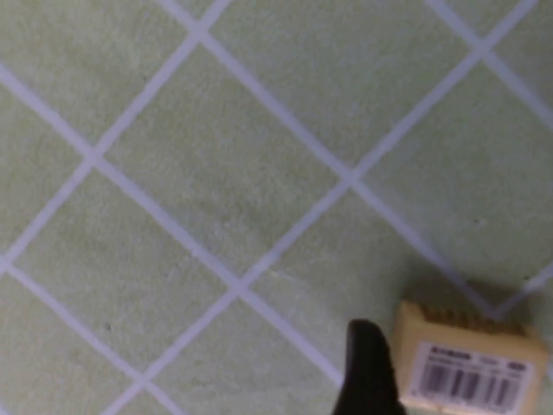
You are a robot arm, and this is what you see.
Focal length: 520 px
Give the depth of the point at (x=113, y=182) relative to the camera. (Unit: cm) about 15 cm
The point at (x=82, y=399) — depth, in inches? about 7 in
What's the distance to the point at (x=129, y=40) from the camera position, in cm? about 14 cm
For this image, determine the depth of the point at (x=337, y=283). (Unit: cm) about 15 cm
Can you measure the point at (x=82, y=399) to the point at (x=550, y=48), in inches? about 6 in
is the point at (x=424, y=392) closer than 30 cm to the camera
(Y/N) Y
